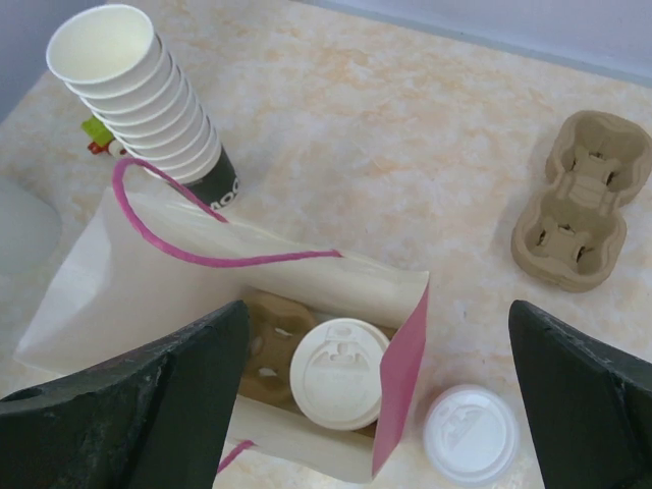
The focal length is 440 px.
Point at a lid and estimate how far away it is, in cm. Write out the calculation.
Position in the image: (472, 428)
Opposite edges: (432, 405), (508, 466)
Size in pixels = √((508 − 432)² + (466 − 405)²) = 97 px
Real size ≈ 9.4 cm
Depth = focal length × real size ÷ size in pixels = 440 × 9.4 ÷ 97 = 42.6 cm
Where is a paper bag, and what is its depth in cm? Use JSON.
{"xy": [127, 294], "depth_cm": 30.1}
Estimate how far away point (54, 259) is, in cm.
55.9
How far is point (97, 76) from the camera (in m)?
0.36
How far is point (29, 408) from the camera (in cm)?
6.1
